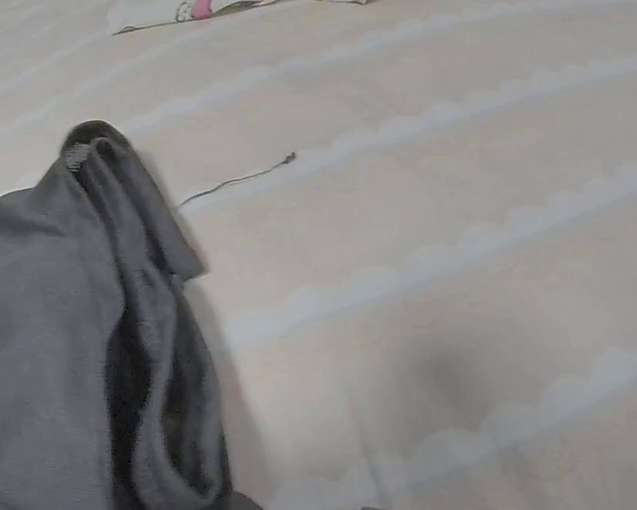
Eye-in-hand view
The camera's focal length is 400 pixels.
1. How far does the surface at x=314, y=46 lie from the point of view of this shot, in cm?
27.2
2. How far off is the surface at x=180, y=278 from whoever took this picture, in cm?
18.2
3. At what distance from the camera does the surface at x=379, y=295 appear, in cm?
18.5
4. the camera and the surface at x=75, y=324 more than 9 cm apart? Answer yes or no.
Yes
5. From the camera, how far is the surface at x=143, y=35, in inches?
11.6
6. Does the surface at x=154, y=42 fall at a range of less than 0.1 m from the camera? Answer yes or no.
No
